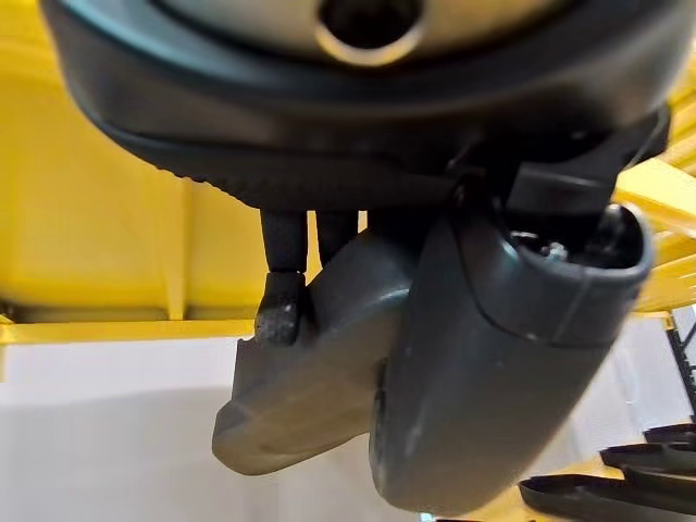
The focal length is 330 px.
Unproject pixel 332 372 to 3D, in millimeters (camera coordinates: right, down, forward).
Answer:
(-11, 34, 114)

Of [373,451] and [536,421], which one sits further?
[373,451]

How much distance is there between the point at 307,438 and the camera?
0.148 m

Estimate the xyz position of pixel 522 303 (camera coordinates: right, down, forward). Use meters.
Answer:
(0.029, 0.005, 0.059)

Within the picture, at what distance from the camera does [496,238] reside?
2.39 inches

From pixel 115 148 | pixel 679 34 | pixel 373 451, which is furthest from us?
pixel 115 148

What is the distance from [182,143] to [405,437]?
0.087 meters

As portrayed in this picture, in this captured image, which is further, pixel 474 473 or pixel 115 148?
pixel 115 148

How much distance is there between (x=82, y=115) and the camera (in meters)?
0.147

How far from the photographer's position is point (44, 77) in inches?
5.15

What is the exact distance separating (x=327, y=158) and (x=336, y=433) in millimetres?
118

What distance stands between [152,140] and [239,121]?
0.021 m

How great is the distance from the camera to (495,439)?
7.8 cm

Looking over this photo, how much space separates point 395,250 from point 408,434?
0.161 ft

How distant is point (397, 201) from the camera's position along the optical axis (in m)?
0.075

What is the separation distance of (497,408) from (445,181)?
0.050 metres

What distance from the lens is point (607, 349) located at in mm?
66

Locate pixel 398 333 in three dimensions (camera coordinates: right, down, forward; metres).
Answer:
(0.010, 0.017, 0.094)

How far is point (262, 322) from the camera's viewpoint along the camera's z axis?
114 mm

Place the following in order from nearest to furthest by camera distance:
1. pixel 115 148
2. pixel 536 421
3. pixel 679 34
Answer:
pixel 679 34 → pixel 536 421 → pixel 115 148

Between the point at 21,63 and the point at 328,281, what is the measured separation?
14.7 centimetres

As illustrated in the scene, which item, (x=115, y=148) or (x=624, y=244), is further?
(x=115, y=148)

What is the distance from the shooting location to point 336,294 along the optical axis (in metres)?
0.107
